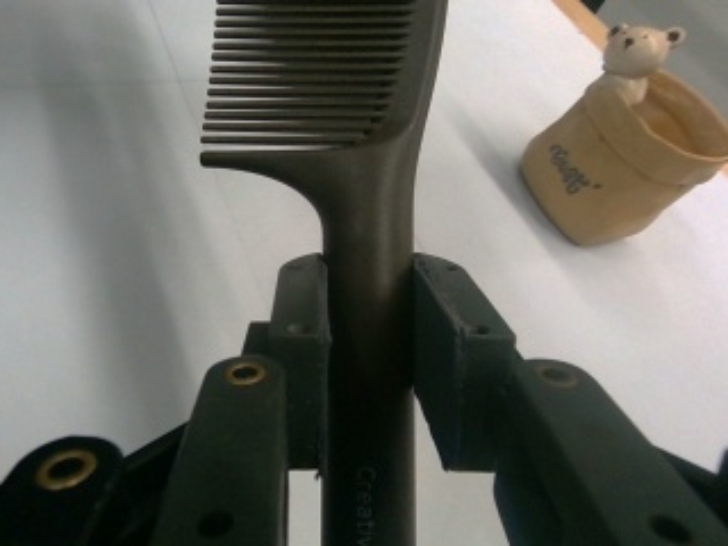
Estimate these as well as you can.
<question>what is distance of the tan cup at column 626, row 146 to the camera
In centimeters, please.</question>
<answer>25.9 cm.</answer>
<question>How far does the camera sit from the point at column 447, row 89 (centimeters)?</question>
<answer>36.0 cm.</answer>
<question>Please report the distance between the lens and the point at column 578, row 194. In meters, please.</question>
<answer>0.287 m.</answer>
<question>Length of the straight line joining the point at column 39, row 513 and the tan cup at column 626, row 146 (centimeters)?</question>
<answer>28.1 cm.</answer>
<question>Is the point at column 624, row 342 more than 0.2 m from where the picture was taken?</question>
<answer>Yes.</answer>
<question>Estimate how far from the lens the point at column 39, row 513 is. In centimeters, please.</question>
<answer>4.8 cm.</answer>
